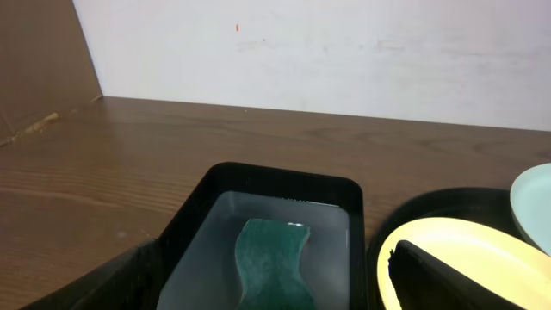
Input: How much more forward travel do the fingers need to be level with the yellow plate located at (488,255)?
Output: 14 centimetres or so.
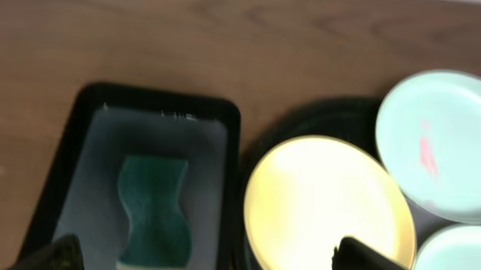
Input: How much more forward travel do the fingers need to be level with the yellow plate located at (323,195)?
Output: 22 centimetres or so.
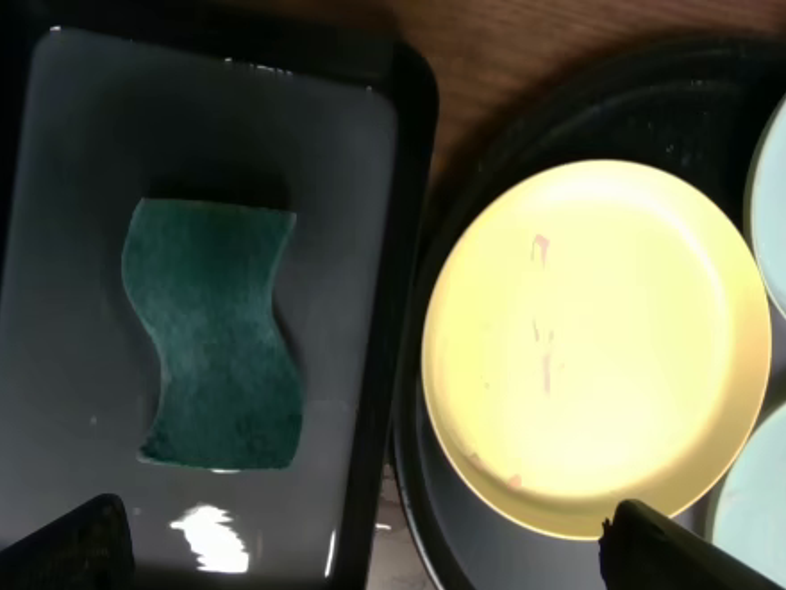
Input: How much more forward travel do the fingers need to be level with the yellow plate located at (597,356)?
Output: 19 centimetres or so.
